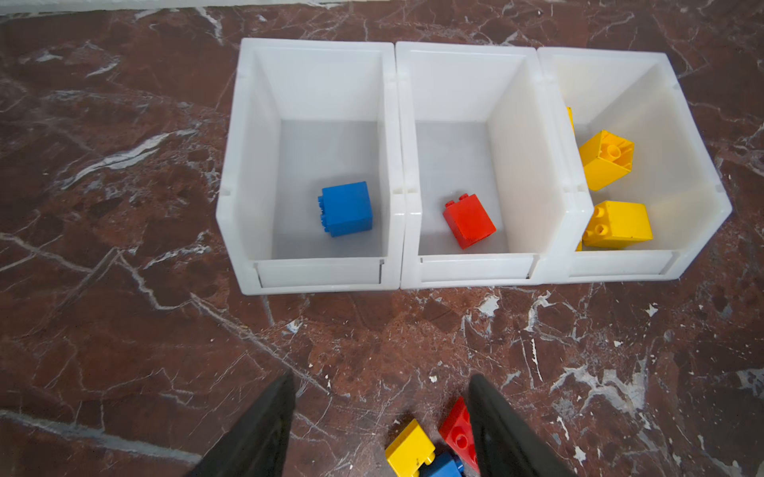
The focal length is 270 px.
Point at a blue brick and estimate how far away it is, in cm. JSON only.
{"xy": [343, 202], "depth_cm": 22.4}
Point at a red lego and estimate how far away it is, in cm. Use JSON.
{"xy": [470, 224], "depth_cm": 24.4}
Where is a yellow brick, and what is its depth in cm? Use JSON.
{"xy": [410, 451], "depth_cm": 19.5}
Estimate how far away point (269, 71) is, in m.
0.227
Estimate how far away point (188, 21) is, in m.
0.314
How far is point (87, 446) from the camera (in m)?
0.195
